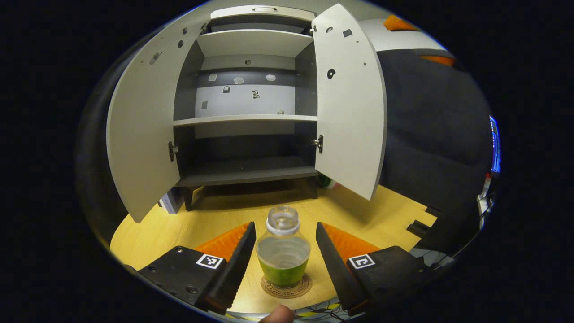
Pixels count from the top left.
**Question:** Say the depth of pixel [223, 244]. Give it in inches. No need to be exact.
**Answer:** Looks like 4 inches.

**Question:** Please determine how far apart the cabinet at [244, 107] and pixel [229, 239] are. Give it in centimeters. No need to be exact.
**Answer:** About 63 centimeters, straight-line.

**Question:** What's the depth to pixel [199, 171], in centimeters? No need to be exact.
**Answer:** That's 46 centimeters.

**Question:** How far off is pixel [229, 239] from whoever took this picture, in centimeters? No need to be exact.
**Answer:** It's about 10 centimeters away.

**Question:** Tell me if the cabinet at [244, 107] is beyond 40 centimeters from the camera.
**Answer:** yes

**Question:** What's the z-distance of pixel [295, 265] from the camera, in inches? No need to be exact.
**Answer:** About 5 inches.

